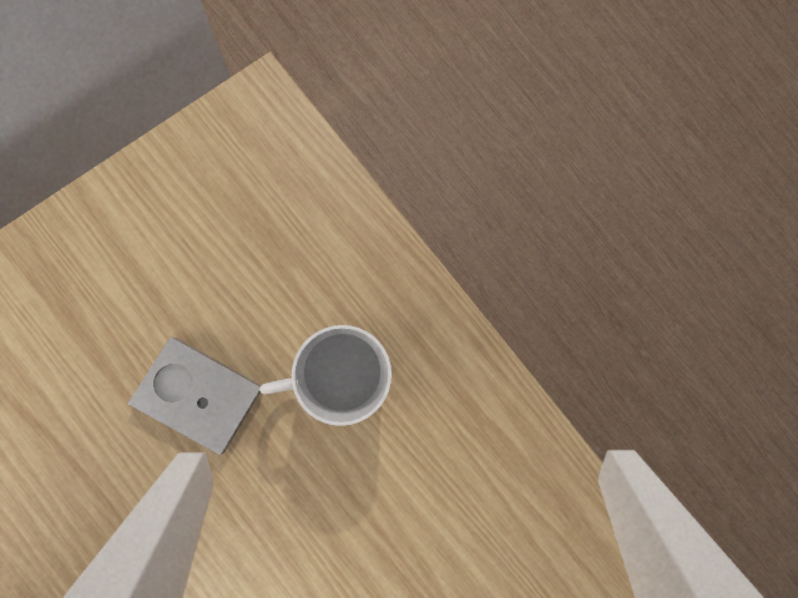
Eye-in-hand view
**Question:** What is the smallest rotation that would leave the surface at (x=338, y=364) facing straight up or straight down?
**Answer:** 0°

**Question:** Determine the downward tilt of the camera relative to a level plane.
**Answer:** 81°

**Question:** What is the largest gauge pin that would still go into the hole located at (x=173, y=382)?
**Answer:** 0.040 metres

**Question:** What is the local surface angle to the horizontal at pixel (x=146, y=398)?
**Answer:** 0°

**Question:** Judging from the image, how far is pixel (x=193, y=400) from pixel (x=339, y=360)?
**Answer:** 0.159 metres

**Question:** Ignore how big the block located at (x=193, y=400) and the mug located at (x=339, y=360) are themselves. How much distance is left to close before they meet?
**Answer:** 0.018 metres

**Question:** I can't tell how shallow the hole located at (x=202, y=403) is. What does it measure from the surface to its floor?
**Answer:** 0.011 metres

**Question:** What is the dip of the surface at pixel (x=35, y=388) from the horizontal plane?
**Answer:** 0°

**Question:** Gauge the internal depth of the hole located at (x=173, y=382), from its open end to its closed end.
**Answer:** 0.005 metres

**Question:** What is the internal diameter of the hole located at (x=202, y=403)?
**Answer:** 0.012 metres

